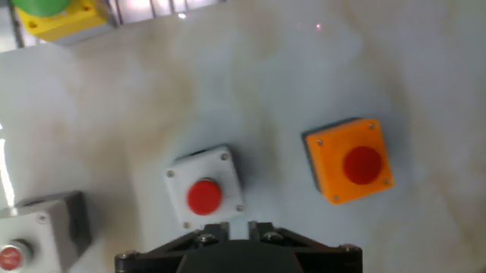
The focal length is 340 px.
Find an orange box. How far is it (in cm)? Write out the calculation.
Pixel: (349, 161)
Edge pixels: (312, 170), (385, 149)
Size in the image = √((385 − 312)² + (170 − 149)²) = 76 px
Real size ≈ 8.4 cm
Depth = focal length × real size / size in the image = 340 × 8.4 / 76 = 37.6 cm
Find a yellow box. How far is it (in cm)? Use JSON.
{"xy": [67, 24], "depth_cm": 34.1}
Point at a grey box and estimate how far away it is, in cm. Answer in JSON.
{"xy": [205, 190], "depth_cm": 33.0}
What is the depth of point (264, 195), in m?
0.433
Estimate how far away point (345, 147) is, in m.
0.367
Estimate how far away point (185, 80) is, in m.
0.414
